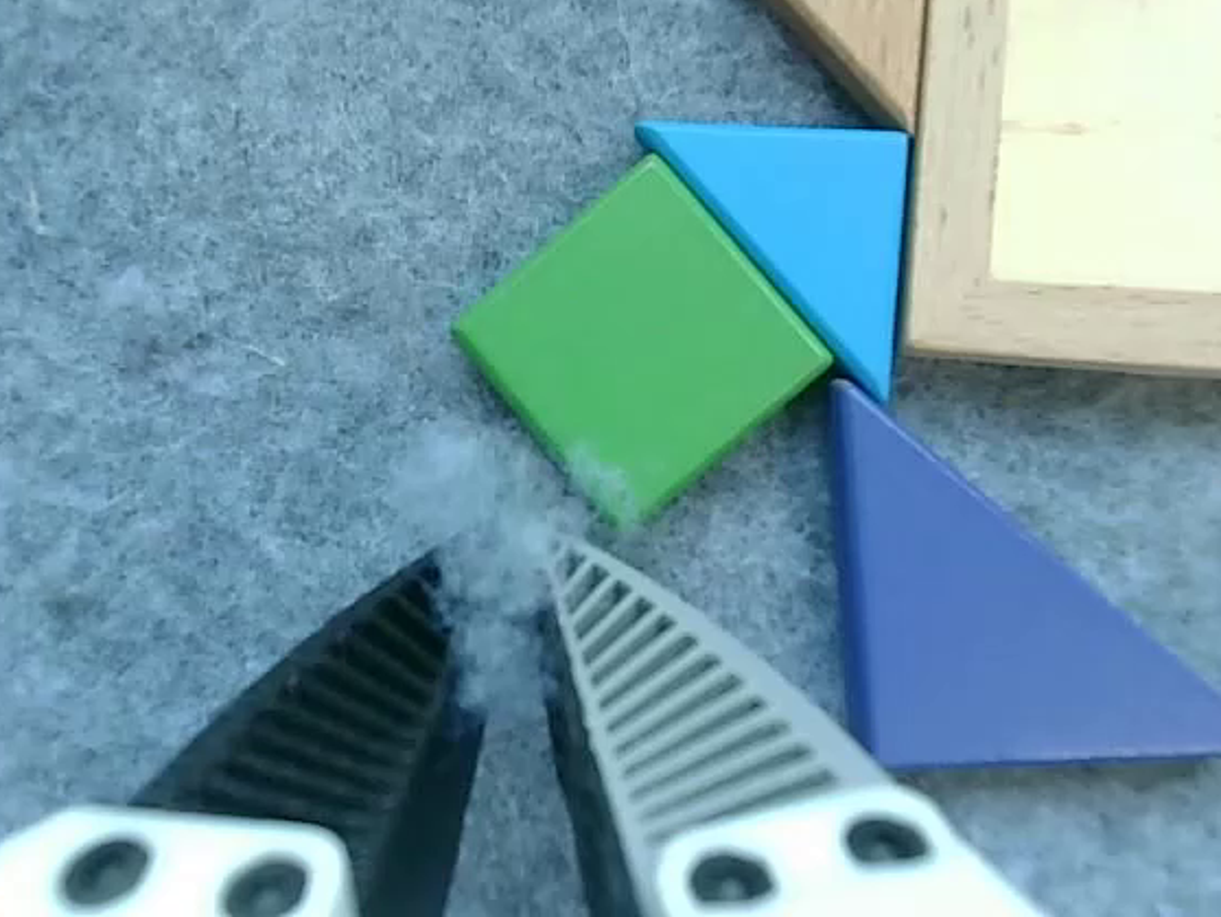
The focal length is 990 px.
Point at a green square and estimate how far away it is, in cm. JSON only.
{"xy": [635, 342], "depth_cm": 12.1}
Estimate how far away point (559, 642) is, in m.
0.108
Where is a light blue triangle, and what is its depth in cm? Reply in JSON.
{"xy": [810, 200], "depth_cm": 12.1}
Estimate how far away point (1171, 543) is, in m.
0.123
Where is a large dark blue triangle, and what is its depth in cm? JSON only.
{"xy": [990, 655], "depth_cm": 11.5}
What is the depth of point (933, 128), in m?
0.119
